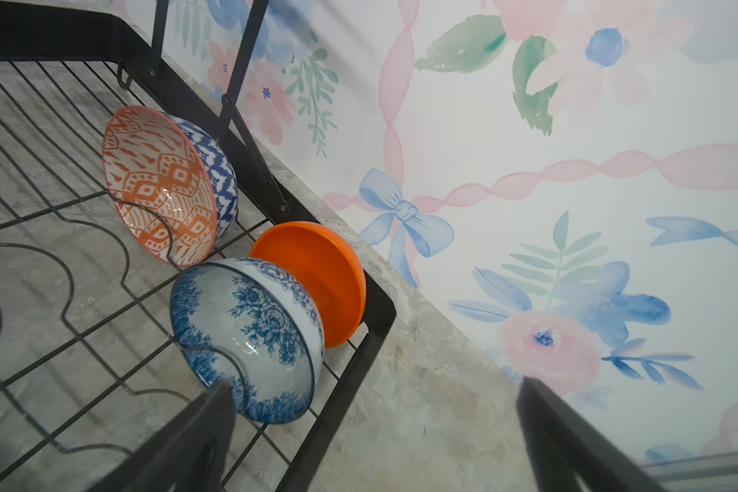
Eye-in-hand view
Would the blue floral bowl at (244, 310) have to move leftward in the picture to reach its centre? no
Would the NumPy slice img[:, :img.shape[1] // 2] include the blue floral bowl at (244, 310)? yes
